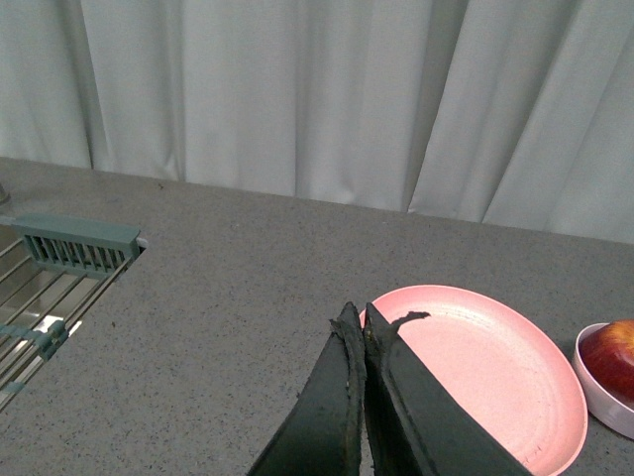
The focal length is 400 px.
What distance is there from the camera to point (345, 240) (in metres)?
0.606

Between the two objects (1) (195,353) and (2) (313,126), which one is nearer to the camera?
(1) (195,353)

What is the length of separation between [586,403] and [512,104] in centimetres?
40.1

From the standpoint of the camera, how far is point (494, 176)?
2.066 ft

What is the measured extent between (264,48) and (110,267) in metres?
0.409

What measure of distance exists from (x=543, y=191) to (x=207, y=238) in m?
0.527

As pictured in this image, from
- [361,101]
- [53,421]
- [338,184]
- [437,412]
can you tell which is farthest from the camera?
[338,184]

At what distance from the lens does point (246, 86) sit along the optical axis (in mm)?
607

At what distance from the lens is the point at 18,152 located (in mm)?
762

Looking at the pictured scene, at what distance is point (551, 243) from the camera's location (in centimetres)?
63.9

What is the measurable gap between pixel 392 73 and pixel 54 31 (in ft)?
1.735

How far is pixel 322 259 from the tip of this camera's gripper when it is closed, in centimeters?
46.3

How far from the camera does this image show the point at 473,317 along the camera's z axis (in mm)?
469

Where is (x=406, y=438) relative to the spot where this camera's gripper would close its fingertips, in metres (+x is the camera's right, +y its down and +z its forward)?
(0.004, 0.013, -0.038)

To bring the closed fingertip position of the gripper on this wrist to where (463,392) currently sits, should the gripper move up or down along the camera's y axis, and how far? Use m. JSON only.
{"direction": "down", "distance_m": 0.129}

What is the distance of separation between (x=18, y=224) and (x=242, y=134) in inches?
14.50

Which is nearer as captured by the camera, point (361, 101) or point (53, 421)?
point (53, 421)

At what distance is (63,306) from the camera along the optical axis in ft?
1.846

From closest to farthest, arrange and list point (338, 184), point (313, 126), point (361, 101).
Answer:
point (361, 101) → point (313, 126) → point (338, 184)

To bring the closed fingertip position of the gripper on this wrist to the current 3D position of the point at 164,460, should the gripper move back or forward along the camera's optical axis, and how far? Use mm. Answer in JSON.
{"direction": "forward", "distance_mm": 226}

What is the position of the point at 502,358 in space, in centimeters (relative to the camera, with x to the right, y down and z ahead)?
(20.4, 12.5, 42.9)

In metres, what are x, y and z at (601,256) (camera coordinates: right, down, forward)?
(0.451, 0.020, 0.619)

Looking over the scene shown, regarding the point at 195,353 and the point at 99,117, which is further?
the point at 99,117

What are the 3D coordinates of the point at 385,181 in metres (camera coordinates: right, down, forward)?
(0.115, -0.103, 0.656)

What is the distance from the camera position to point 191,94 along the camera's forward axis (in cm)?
63.4

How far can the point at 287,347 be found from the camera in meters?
0.432

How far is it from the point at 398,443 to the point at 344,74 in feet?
1.921
